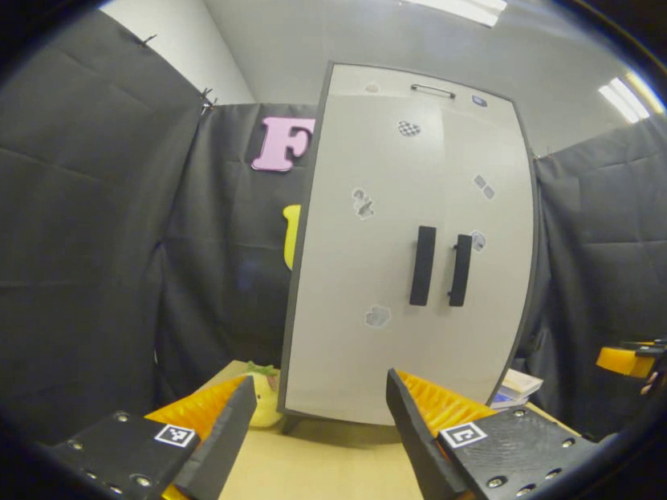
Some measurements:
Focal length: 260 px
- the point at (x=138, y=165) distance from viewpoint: 73.2 cm
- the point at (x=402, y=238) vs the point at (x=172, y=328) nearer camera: the point at (x=402, y=238)
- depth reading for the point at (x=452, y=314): 44.6 cm
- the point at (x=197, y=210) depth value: 98.3 cm
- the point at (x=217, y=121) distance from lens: 105.6 cm
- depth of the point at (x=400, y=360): 45.3 cm
